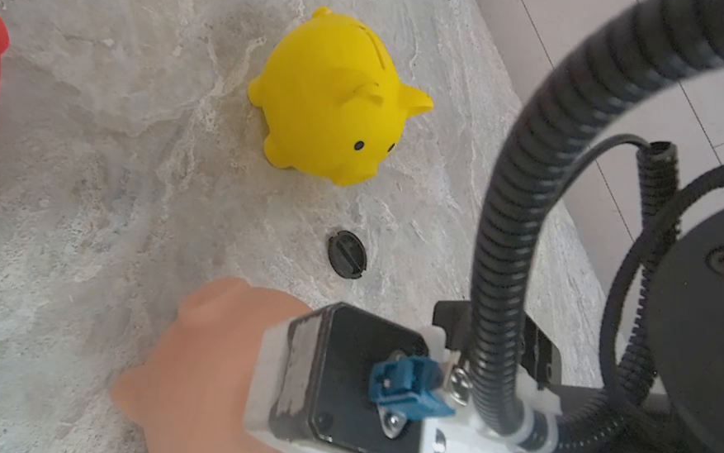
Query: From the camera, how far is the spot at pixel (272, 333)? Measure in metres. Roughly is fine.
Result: Roughly 0.18 m.
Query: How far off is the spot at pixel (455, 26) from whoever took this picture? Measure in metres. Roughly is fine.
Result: Roughly 0.71 m.
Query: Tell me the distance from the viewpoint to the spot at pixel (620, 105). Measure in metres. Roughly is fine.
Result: Roughly 0.08 m.
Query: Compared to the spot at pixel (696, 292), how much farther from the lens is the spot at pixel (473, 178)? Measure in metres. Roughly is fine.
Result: Roughly 0.48 m.
